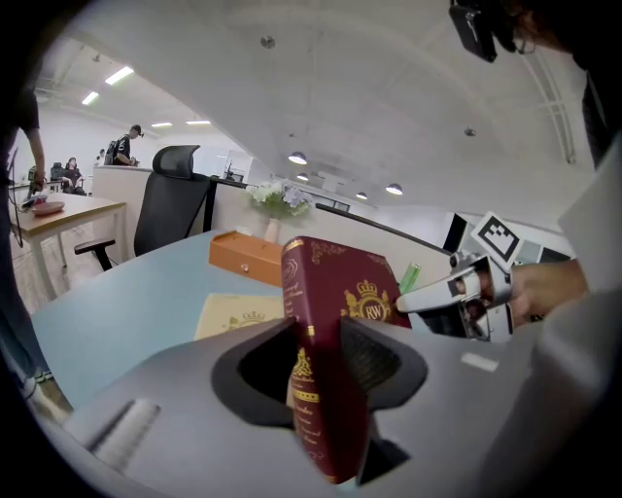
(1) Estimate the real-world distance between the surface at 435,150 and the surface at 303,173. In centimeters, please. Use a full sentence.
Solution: In the real scene, the surface at 435,150 and the surface at 303,173 are separated by 497.8 centimeters, point to point.
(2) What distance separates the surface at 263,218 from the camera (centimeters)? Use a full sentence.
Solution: The surface at 263,218 is at a depth of 70.3 centimeters.
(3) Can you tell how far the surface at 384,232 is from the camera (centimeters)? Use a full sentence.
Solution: The surface at 384,232 appears at a camera distance of 77.0 centimeters.
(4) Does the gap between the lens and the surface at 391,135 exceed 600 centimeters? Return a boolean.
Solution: false
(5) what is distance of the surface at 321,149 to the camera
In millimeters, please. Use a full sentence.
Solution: From where the picture was taken, the surface at 321,149 is about 4511 millimeters away.
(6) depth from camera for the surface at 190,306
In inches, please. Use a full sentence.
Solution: The z-distance from the camera to the surface at 190,306 is 8.6 inches.
